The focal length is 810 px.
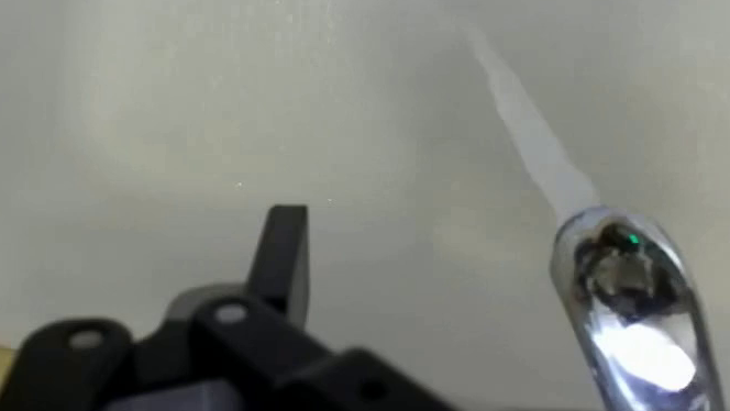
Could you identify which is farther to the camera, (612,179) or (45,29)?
(612,179)

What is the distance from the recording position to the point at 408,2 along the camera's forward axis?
519 millimetres

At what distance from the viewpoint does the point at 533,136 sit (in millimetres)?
547

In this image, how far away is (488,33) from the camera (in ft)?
1.721

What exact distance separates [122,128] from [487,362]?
0.292m

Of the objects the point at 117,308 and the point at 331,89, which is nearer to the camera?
the point at 117,308

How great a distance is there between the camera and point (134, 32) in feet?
1.722

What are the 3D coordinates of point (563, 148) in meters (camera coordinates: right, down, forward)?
(0.136, -0.039, 0.549)

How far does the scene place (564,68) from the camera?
53.2cm

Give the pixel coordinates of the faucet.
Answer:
(638,311)

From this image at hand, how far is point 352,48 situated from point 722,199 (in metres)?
0.276

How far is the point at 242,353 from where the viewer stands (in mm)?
108

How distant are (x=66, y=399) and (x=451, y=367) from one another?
466 millimetres

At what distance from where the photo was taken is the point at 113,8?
0.517 meters

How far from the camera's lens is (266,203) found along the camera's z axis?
562 mm

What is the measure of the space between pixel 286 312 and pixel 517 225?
0.453 metres

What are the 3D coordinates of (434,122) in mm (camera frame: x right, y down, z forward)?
(47, -57, 545)

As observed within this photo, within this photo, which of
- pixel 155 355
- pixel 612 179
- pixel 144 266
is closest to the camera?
pixel 155 355
